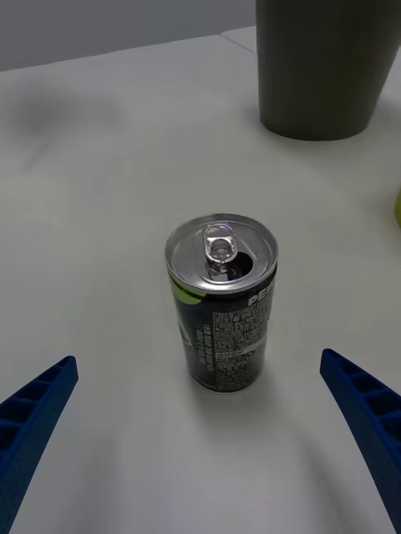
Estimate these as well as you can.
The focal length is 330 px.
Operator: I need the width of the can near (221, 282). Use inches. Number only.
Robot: 2
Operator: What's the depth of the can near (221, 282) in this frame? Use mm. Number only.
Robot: 138
